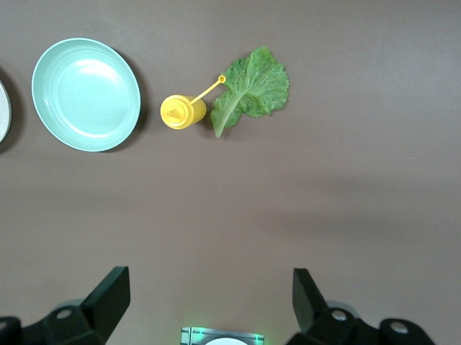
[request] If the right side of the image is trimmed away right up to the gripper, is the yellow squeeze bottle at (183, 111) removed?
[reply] no
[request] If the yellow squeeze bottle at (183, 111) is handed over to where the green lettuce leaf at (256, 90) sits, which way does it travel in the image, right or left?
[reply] right
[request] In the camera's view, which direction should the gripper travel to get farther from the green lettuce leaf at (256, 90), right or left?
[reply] left
